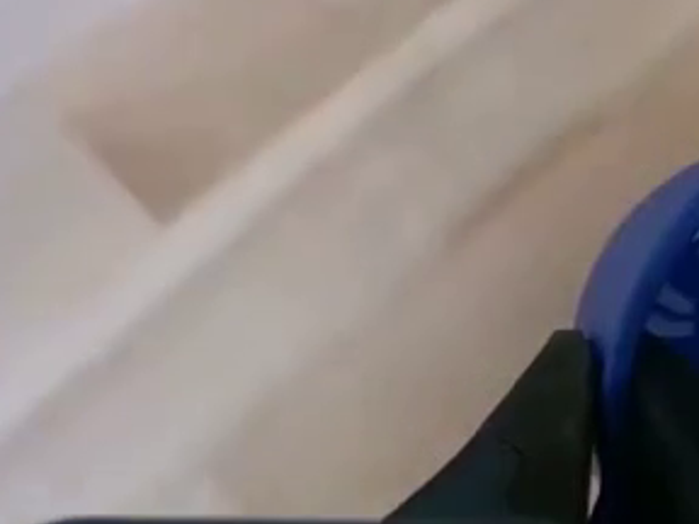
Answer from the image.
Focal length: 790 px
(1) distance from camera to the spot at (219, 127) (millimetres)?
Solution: ~188mm
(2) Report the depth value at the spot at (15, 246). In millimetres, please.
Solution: ~185mm
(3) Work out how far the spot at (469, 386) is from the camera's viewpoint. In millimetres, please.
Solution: ~172mm
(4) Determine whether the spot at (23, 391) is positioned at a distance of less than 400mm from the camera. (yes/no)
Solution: Yes
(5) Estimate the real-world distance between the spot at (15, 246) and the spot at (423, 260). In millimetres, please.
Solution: ~86mm
